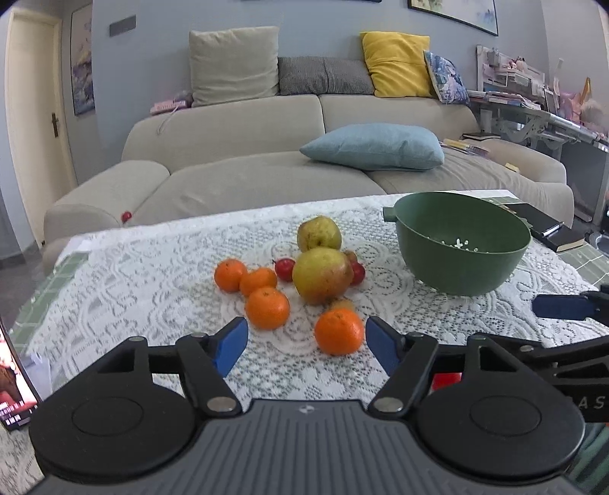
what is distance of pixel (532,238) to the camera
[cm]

44.2

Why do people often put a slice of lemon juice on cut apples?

The acid in lemon juice slows the browning of the cut apple.

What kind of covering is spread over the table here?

A white lace tablecloth

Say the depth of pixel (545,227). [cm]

44.8

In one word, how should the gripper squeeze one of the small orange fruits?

Gently

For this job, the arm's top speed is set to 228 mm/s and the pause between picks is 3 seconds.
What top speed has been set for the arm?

228 mm/s

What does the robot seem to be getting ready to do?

Pick up fruit, perhaps for the bowl

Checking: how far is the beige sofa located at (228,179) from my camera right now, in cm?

81.0

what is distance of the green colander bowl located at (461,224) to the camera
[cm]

41.8

